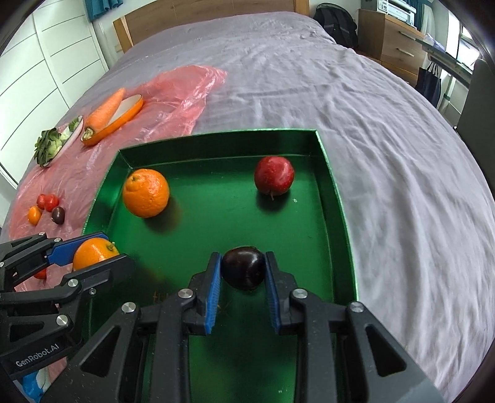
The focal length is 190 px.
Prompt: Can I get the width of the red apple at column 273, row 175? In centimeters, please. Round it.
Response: 3 centimeters

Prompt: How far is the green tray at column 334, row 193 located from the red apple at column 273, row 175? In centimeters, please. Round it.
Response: 5 centimeters

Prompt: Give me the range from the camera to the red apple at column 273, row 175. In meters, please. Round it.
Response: 0.14 meters

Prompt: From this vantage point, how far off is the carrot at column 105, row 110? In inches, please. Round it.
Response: 12 inches

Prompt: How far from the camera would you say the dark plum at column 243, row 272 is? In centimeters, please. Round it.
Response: 11 centimeters

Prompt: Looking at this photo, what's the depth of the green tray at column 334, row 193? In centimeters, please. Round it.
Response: 13 centimeters

